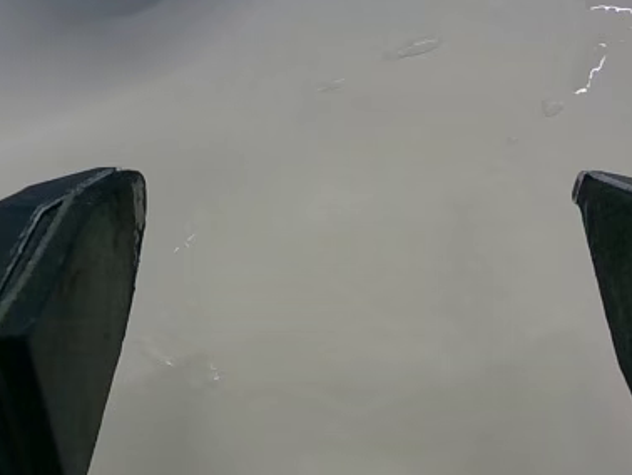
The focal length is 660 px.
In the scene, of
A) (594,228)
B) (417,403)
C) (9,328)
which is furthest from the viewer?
(417,403)

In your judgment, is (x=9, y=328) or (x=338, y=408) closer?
(x=9, y=328)

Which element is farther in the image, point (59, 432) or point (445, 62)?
point (445, 62)

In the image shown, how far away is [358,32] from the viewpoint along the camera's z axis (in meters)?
0.176

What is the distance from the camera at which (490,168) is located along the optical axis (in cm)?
14.9

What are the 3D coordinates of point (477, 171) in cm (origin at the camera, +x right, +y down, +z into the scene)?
(3.7, -1.5, 14.9)

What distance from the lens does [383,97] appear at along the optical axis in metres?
0.164

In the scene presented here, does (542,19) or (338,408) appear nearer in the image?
(338,408)

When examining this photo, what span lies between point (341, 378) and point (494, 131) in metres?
0.069

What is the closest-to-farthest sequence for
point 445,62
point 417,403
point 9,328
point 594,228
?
point 9,328 < point 594,228 < point 417,403 < point 445,62

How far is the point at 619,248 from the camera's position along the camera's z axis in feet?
0.288

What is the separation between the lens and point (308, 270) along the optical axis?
0.464 feet

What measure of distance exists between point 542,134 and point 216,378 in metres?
0.092

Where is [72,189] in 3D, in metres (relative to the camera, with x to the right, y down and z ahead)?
(-0.028, -0.006, 0.075)

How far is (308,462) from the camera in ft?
0.399

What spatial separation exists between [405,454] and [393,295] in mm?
32

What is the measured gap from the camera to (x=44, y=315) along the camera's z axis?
6.1 centimetres

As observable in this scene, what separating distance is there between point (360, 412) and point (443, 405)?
0.016m

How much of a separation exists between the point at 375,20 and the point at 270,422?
4.34 inches

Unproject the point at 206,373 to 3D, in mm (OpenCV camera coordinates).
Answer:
(-22, 27, 131)

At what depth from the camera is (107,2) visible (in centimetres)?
19.3

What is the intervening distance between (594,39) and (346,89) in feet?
0.212

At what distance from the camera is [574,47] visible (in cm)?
16.4
